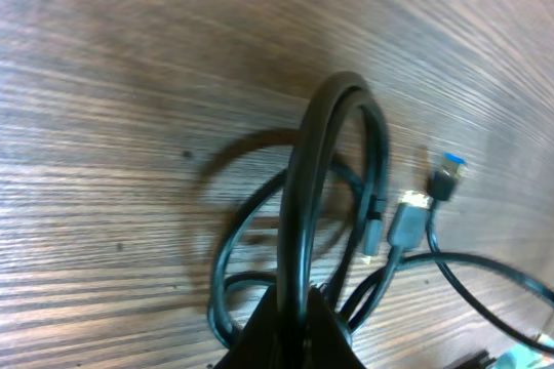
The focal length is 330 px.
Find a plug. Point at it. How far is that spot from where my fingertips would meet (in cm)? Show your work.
Where the fingertips would meet: pixel (293, 302), depth ≈ 9.5 cm
Plug: pixel (405, 234), depth ≈ 18.8 cm
Forward = object depth - fingertip depth = 18.8 - 9.5 = 9.3 cm
Right of the fingertips ≈ 6.3 cm
Down from the fingertips ≈ -0.6 cm
Straight-line distance = √(forward² + right² + down²) = √(9.3² + 6.3² + (-0.6)²) = 11.2 cm
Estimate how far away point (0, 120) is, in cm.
8.2
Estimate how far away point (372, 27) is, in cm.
13.0
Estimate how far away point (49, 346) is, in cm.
11.6
